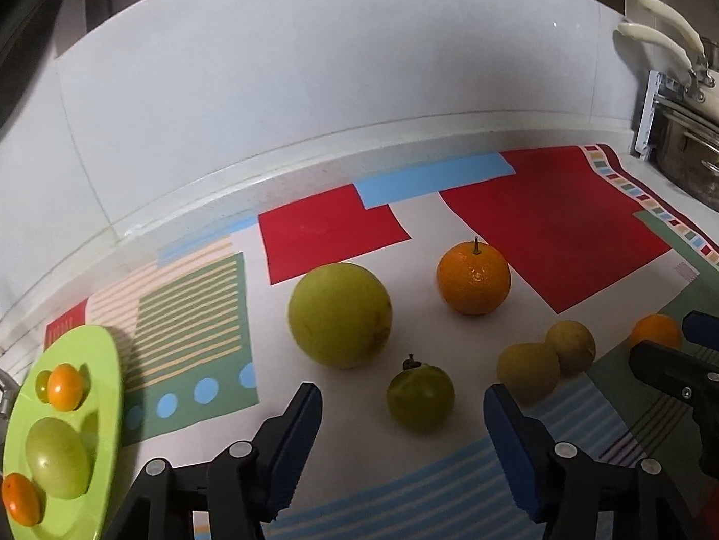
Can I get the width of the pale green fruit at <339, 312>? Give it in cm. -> ~4.7 cm
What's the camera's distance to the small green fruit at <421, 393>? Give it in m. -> ~0.120 m
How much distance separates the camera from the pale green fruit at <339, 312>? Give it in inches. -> ~5.1 in
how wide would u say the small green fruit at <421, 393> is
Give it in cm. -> ~2.7 cm
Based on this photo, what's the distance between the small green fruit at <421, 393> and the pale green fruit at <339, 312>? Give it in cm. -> ~4.7 cm
